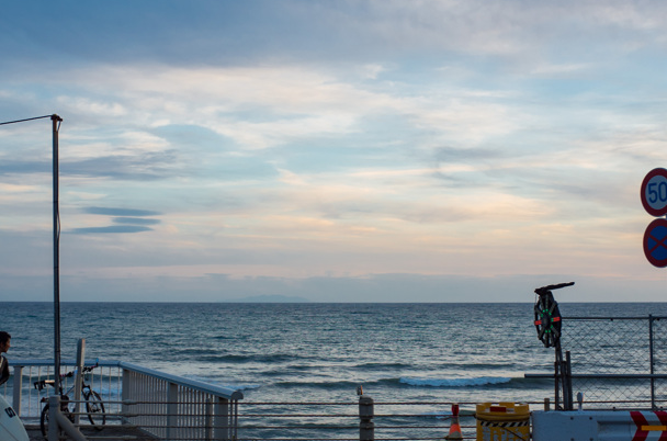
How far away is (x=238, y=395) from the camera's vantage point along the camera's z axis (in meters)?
9.78

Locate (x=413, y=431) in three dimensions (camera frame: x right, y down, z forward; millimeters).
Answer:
(2174, 5789, 21871)

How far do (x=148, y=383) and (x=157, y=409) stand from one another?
0.43 m

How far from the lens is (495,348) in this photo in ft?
182

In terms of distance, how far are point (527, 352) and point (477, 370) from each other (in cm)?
1123

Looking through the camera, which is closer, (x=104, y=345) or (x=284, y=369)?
(x=284, y=369)

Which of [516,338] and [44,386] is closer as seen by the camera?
[44,386]

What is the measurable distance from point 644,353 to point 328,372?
61.5ft

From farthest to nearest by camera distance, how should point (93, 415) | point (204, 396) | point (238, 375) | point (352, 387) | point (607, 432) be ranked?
point (238, 375) > point (352, 387) > point (93, 415) > point (204, 396) > point (607, 432)

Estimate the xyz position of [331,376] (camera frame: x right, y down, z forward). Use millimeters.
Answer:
(-81, 7415, 37696)

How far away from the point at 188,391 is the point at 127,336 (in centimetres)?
6044

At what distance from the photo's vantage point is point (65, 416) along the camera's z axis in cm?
945

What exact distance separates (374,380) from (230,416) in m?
26.9

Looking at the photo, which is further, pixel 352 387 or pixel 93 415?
pixel 352 387

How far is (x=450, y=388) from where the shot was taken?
109 feet

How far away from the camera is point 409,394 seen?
31.1 metres

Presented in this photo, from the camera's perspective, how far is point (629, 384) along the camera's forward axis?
104 feet

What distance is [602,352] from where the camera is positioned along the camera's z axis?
45.6 m

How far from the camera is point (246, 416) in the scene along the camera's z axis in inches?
409

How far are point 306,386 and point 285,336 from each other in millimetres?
34913

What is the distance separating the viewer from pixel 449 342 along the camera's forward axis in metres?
60.9

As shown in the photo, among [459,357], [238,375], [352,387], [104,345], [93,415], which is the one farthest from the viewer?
[104,345]

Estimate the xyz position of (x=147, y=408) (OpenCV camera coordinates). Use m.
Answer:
(-2.93, 2.97, 12.52)
